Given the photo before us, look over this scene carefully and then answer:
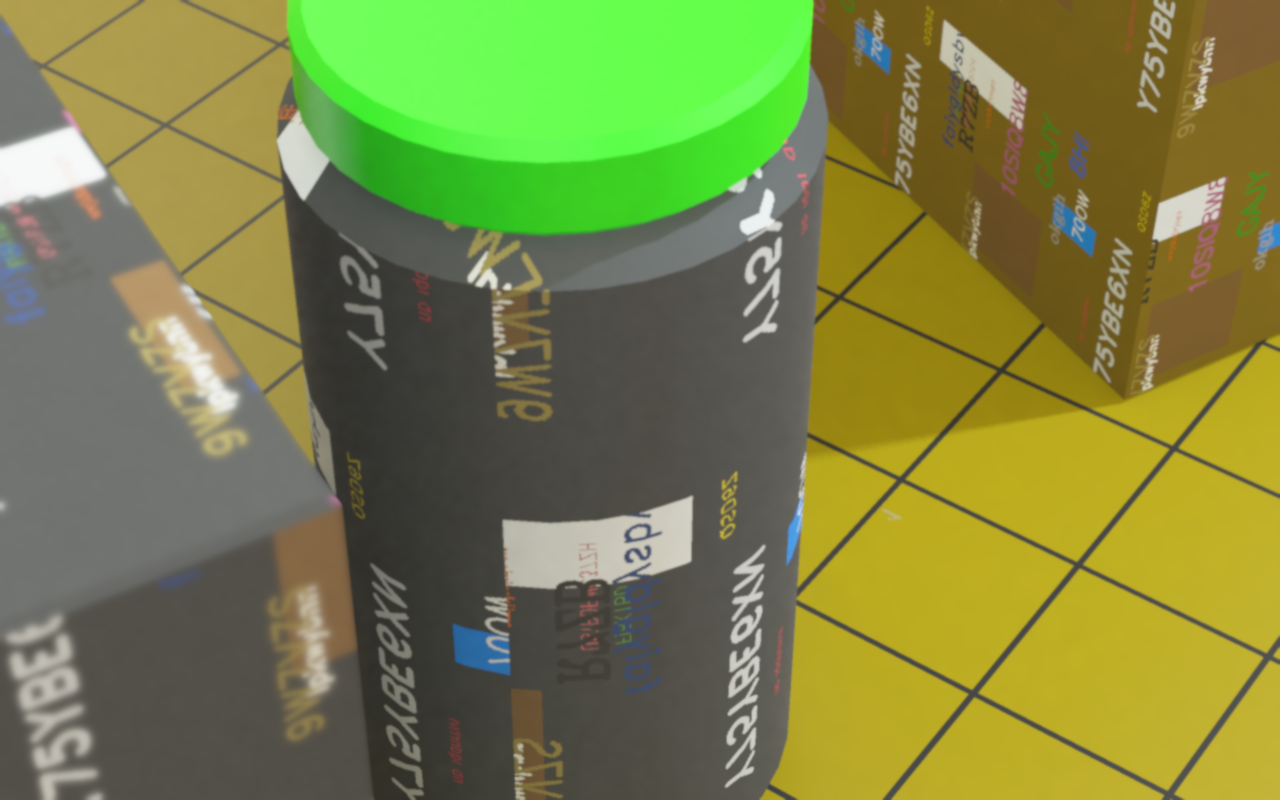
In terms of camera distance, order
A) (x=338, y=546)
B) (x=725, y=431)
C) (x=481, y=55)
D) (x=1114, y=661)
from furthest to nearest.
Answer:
(x=1114, y=661) > (x=725, y=431) > (x=481, y=55) > (x=338, y=546)

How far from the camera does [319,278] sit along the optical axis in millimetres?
343

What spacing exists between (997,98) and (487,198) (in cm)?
20.5

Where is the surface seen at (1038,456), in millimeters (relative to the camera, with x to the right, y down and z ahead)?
(75, 11, 487)

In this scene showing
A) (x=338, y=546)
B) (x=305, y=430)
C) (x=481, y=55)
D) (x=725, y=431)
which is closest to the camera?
(x=338, y=546)

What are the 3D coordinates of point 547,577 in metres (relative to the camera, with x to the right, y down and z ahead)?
(-0.013, 0.025, 0.358)

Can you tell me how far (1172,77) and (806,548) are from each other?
0.347 feet

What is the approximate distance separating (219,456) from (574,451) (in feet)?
0.519

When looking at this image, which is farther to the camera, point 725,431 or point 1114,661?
point 1114,661

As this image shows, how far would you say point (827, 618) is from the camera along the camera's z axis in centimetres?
45.7

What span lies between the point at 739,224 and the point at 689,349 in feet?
0.059

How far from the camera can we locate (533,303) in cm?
32.4

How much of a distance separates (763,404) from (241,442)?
6.86 inches

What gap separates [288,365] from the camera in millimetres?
505

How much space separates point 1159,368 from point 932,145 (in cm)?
6.8

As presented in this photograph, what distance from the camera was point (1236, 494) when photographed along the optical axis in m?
0.480

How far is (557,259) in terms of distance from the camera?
0.323 metres

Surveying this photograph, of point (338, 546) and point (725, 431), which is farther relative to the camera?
point (725, 431)

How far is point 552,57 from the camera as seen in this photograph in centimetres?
32.5

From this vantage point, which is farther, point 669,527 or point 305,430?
point 305,430

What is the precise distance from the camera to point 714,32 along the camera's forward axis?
32.9cm

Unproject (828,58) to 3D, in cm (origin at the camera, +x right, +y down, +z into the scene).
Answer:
(4.0, -7.3, 55.3)

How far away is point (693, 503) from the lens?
356mm
